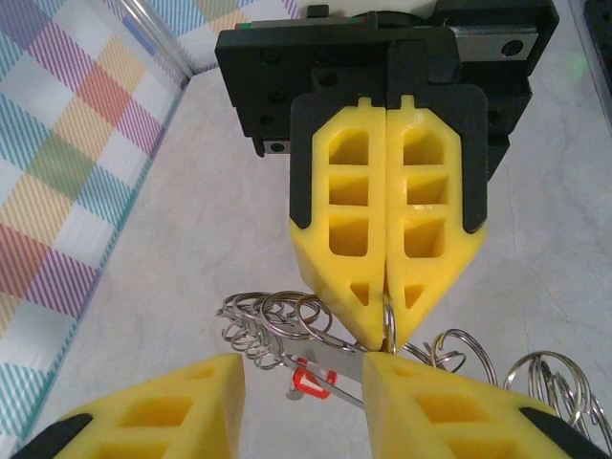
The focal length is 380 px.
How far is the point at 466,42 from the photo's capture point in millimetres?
113

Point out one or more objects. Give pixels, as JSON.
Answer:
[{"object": "keyring", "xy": [391, 324]}]

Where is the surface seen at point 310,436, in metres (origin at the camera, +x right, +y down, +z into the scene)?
(0.009, 0.192, 0.348)

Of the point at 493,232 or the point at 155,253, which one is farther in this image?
the point at 155,253

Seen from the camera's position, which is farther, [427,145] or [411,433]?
[427,145]

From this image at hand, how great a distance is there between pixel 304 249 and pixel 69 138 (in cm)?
69.8

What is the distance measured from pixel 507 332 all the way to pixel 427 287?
0.913 ft

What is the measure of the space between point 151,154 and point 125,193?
11.4 centimetres

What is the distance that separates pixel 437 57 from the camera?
0.10 meters

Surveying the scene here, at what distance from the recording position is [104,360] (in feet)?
1.71

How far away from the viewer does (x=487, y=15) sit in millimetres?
109

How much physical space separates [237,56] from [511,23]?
8.2 centimetres

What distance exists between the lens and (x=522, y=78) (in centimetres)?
12.3

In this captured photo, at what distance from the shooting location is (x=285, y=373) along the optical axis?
1.289 feet

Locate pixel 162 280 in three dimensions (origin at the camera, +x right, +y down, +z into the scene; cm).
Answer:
(-20.5, 7.4, 55.3)

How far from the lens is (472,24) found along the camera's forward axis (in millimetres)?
112

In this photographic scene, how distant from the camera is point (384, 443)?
2.90 inches

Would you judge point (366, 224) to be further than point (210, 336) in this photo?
No
